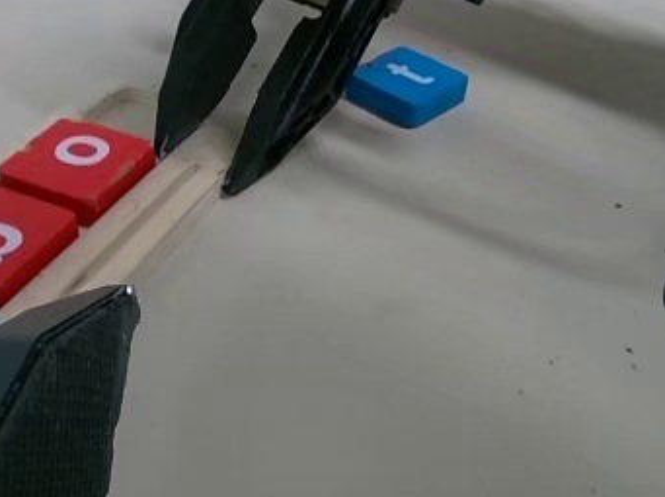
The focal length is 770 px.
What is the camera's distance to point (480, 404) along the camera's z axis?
6.69 inches

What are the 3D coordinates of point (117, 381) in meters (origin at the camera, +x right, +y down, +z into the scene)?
(-0.027, 0.017, 0.097)

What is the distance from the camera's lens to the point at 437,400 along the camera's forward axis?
0.558 ft

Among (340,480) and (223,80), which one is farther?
(223,80)

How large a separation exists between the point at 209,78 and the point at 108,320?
15.4 cm

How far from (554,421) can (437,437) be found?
0.027 metres

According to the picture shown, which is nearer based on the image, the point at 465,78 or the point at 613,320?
the point at 613,320

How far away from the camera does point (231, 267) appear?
19.9cm

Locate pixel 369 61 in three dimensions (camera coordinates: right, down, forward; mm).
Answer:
(14, -71, 290)

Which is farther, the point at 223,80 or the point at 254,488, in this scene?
the point at 223,80

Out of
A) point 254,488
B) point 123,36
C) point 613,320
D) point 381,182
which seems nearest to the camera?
point 254,488

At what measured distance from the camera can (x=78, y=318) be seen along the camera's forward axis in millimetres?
87

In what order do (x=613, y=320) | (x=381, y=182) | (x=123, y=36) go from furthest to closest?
(x=123, y=36), (x=381, y=182), (x=613, y=320)

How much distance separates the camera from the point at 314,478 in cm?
15.3

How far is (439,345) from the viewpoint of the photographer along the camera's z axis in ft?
0.599

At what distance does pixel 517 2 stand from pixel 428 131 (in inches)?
4.80

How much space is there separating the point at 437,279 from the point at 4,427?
0.146m

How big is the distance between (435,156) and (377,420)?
0.106m

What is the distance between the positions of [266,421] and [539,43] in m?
0.217

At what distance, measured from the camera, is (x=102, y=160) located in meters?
0.211

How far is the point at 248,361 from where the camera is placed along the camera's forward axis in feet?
0.575

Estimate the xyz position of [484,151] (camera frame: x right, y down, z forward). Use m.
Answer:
(0.050, -0.032, 0.250)

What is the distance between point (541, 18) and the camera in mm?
331
